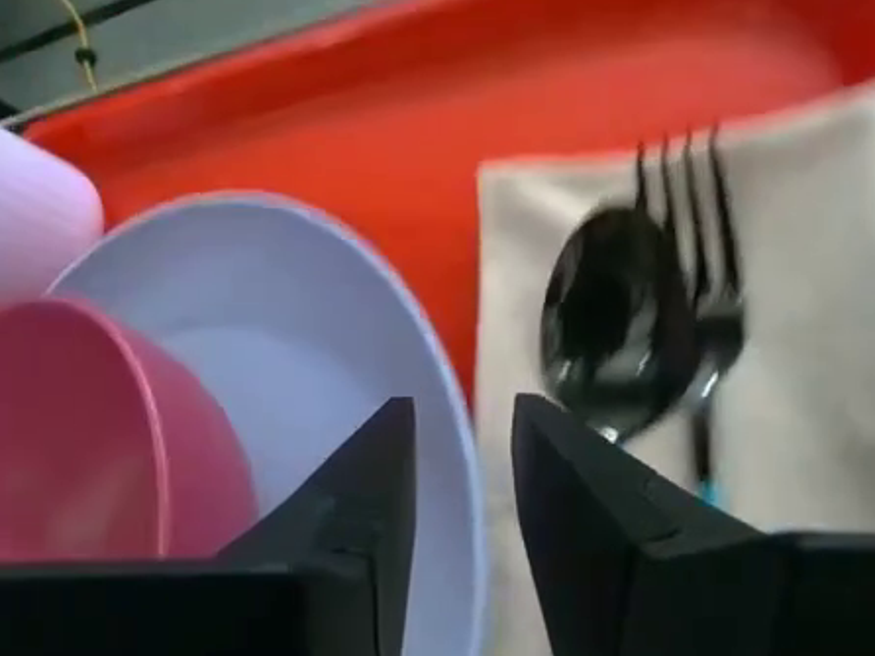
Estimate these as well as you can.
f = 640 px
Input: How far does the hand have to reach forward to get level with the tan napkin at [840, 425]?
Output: About 37 mm along the axis.
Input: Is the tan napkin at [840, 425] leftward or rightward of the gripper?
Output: Right for the tan napkin at [840, 425].
